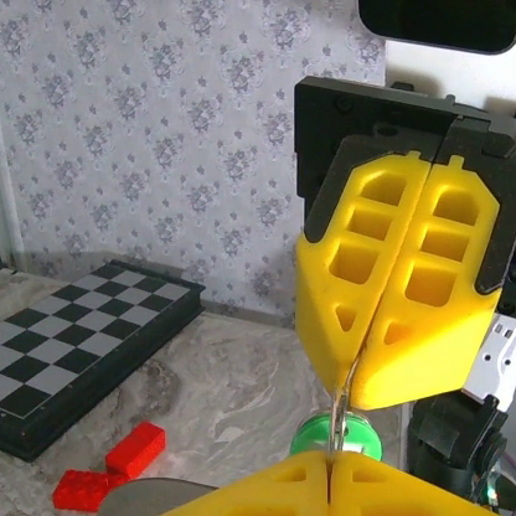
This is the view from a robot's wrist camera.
Between the red plastic block at x=138, y=449 and the image centre, which has the smaller pixel x-coordinate, the object or the centre?
(1) the centre
(2) the object
2
To look directly at the red plastic block at x=138, y=449, should a person facing the camera head-on turn right or left?
(1) right
(2) left
1
